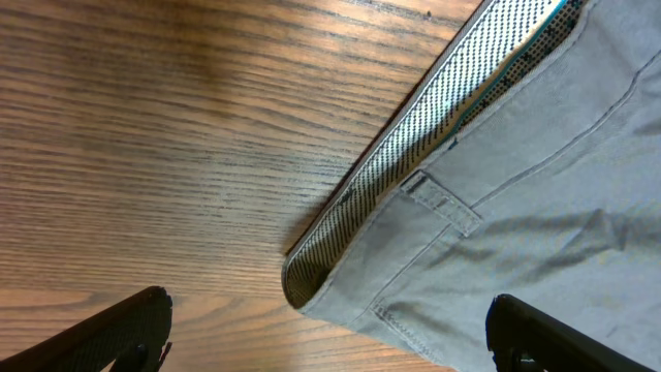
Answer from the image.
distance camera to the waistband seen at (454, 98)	0.13 meters.
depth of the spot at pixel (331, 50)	0.11 meters.
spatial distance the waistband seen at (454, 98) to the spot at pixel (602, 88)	0.05 meters.
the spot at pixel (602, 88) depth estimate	0.11 meters.
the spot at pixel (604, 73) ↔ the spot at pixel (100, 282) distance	0.23 meters.
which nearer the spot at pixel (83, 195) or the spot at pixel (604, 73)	The spot at pixel (604, 73).
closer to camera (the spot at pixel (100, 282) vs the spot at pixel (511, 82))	The spot at pixel (511, 82).
